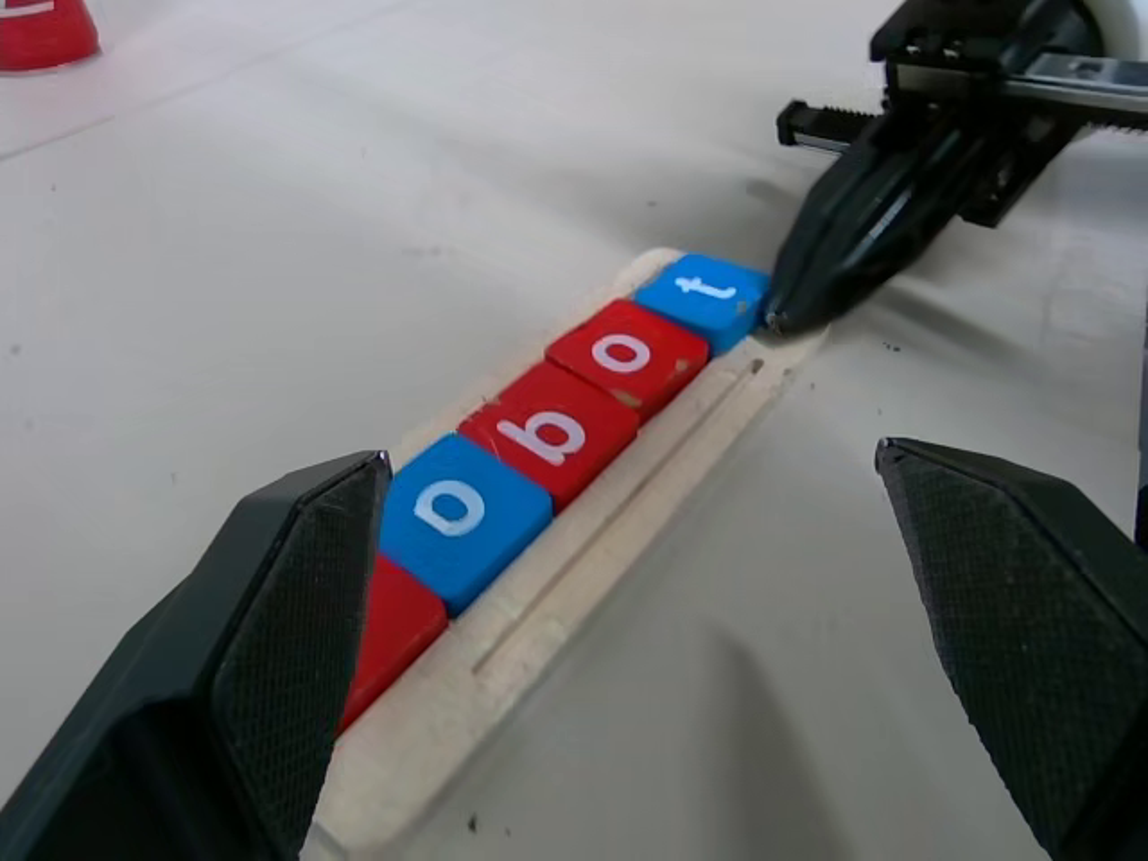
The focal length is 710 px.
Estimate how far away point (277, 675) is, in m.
0.066
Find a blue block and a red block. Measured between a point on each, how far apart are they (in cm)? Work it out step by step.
Blue block: at (460, 512), depth: about 14.1 cm
Red block: at (628, 350), depth: about 17.7 cm
Gap across the image: about 5.1 cm
Depth gap = 17.7 - 14.1 = 3.6 cm
Straight-line distance = sqrt(gap across the image^2 + depth gap^2) = sqrt(5.1^2 + 3.6^2) = 6.2 cm
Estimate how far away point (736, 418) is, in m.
0.169
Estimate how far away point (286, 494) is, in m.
0.078
